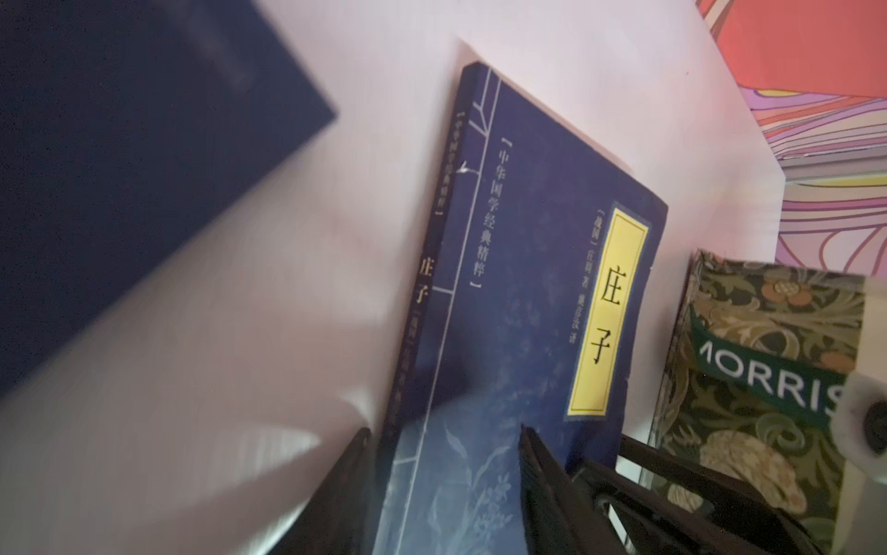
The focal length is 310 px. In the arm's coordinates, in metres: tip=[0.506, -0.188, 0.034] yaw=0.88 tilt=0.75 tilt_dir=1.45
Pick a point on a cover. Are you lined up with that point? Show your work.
Cover: pixel (543, 236)
Where the gripper would land if it went straight down: (429, 435)
Offset right in the image ≈ 0.051 m
Offset up in the image ≈ 0.061 m
Image right, in the arm's axes = (cos(yaw), sin(yaw)) = (cos(0.88), sin(0.88)) = (0.637, 0.771)
Image up, in the arm's axes = (-sin(yaw), cos(yaw)) = (-0.771, 0.637)
Move = offset right × image right + offset up × image up = 0.051 × (0.637, 0.771) + 0.061 × (-0.771, 0.637) = (-0.015, 0.078) m
Target = tip + move = (0.506, -0.188) + (-0.015, 0.078) = (0.491, -0.110) m
Length of the move = √((-0.015)² + 0.078²) = 0.079 m
Lined up (within 0.02 m)? 0.079 ≥ 0.02, so no
